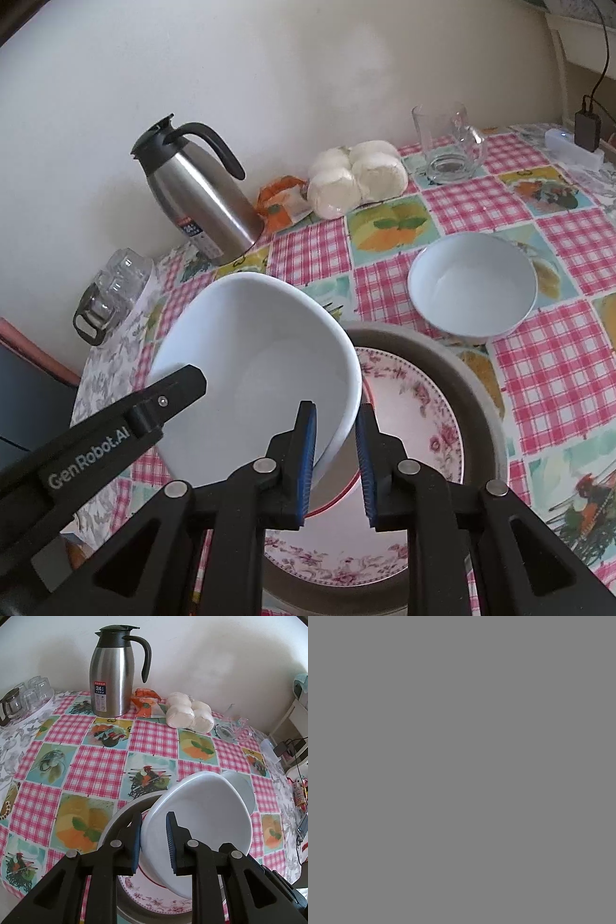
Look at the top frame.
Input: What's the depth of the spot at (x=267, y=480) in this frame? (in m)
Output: Approximately 0.068 m.
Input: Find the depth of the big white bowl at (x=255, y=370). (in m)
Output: It's about 0.165 m away.
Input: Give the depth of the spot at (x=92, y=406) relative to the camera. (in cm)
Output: Somewhere near 49.7 cm.
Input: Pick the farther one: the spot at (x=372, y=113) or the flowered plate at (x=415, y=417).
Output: The spot at (x=372, y=113) is more distant.
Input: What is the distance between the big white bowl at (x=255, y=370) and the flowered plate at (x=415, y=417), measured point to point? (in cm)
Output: Around 11.8 cm, point to point.
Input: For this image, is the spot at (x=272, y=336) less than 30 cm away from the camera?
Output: yes
